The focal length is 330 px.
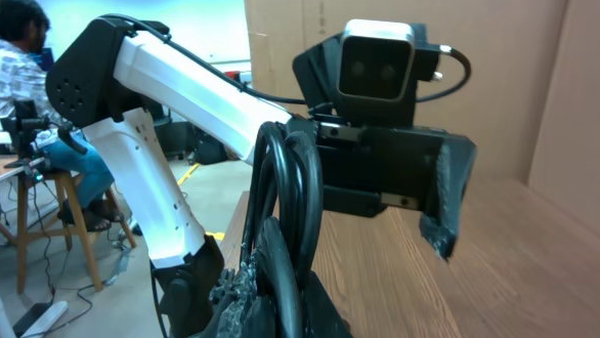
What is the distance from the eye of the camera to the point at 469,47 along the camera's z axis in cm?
85.5

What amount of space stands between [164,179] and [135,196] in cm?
3.8

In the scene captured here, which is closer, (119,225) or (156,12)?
(119,225)

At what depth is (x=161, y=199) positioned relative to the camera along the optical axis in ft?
1.28

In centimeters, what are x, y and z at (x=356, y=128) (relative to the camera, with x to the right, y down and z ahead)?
(3.9, -2.8, 23.0)

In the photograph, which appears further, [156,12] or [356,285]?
[156,12]

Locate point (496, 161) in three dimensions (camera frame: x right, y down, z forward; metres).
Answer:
(0.560, -0.022, 0.966)

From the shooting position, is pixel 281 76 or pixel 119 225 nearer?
pixel 281 76

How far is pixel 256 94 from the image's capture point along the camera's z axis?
1.114 ft

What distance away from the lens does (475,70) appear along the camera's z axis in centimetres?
87.4

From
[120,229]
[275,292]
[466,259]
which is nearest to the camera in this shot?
[275,292]

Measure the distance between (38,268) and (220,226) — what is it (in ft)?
3.65

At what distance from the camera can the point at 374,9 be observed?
82.0 centimetres

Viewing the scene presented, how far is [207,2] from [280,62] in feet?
9.18

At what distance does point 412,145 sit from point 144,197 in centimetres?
31.1

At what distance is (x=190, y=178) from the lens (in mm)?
3195

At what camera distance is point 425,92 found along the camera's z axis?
0.90 meters

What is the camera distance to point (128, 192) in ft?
1.27

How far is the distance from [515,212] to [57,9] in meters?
3.99

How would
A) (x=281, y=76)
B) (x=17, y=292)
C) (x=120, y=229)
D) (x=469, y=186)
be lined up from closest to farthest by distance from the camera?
(x=281, y=76), (x=469, y=186), (x=17, y=292), (x=120, y=229)

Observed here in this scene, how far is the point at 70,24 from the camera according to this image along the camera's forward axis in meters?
3.12

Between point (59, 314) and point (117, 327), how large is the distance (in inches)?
13.06

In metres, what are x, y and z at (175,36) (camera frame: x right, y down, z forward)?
(-1.242, -1.323, 3.246)
